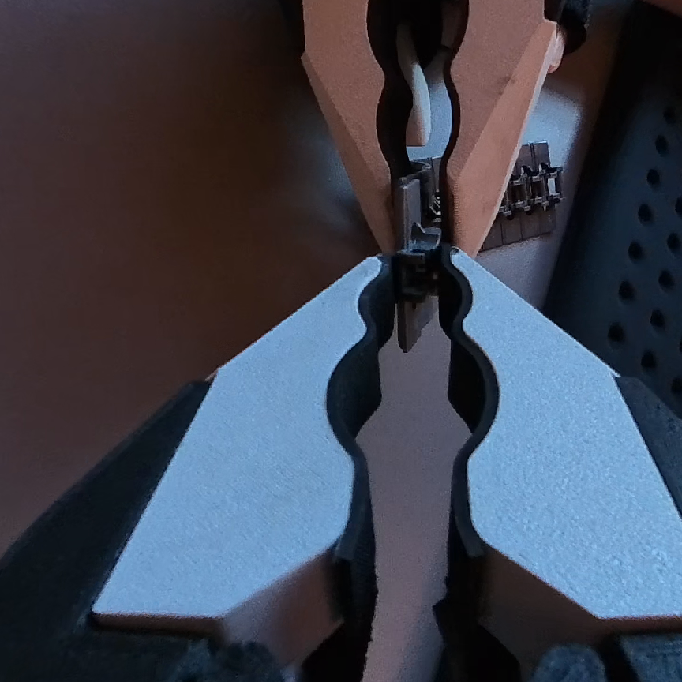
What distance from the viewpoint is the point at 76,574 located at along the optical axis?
7.4cm

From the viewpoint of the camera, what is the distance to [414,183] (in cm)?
15.0

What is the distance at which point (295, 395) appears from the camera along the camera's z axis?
95mm

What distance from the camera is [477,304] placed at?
11.1 cm

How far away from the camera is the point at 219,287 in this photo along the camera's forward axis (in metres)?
0.19

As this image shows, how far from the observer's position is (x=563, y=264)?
26.4cm

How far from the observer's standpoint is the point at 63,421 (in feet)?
0.56

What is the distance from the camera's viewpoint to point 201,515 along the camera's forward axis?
7.9 cm
